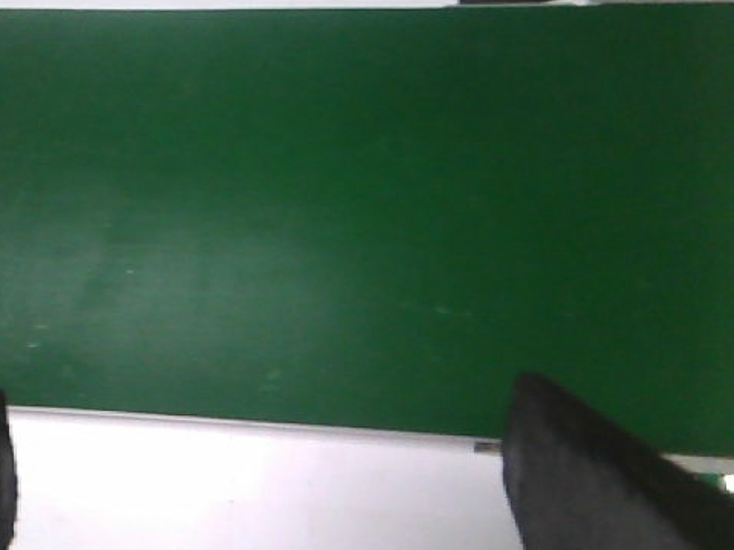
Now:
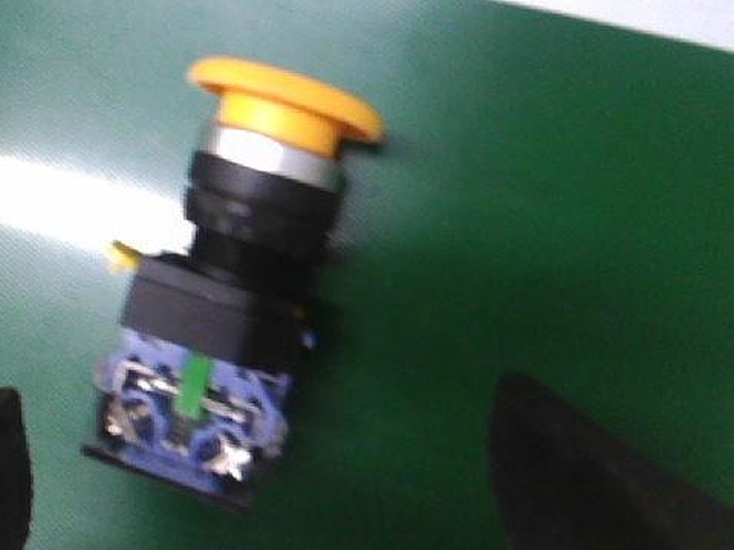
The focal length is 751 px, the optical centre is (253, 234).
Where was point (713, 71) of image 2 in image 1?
[277, 23]
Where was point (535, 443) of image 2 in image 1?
on the gripper
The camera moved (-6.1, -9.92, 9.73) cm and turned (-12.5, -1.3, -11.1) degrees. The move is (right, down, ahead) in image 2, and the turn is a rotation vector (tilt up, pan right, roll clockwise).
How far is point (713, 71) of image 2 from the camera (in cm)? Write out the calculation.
In image 1: (277, 23)
Lens distortion: small
With the camera's turn undone = (277, 23) rotated by (12.5, 1.3, 11.1) degrees = (358, -156)
Parallax in x = 358 - 713 = -355 px
Pixels from centre = 358 - 253 = 105 px
Depth = (focal length · move right - pixels from centre · move ahead) / parallax = (751 · (-6.1) - 105 · 9.73) / (-355) = (-4581.1 - 1021.65) / (-355) = -5602.75 / (-355) = 15.8 cm
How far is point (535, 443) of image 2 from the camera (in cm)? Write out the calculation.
In image 1: it moves with the camera, so can't triangulate
Depth ≈ 9.8 cm
